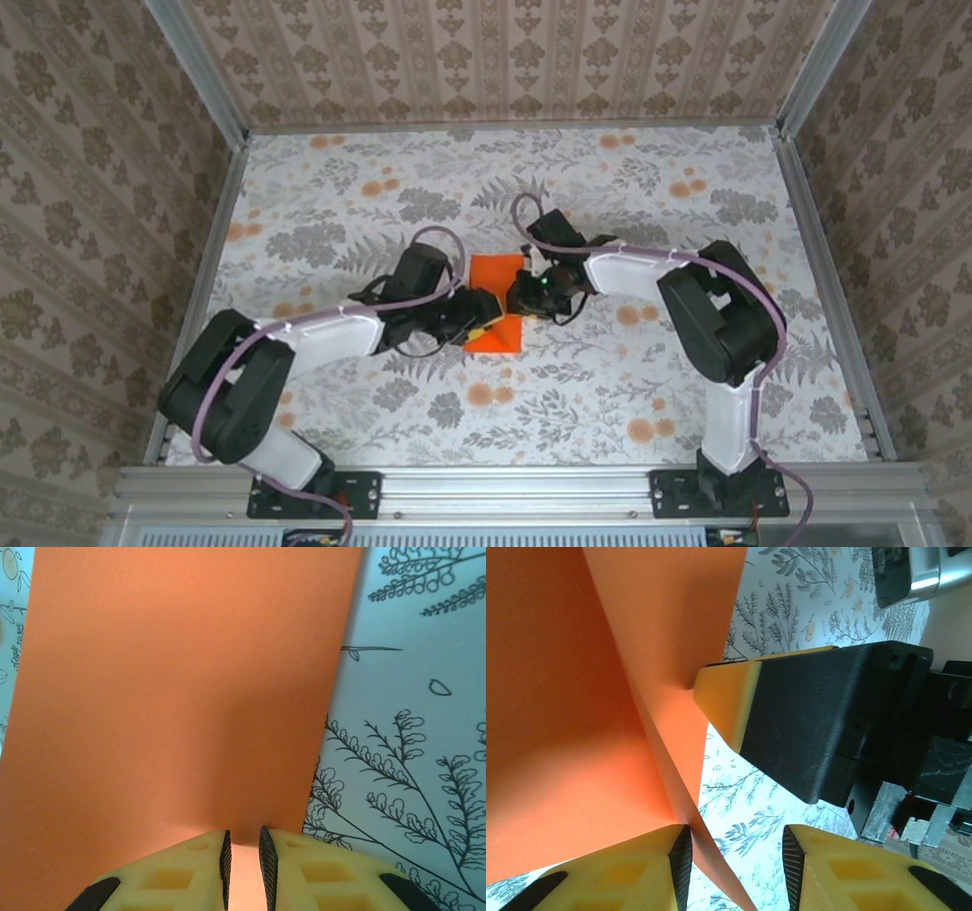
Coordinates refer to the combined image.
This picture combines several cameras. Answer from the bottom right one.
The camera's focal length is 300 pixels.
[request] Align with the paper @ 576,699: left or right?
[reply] Left
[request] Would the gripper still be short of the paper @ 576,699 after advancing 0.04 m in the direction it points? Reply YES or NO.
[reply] NO
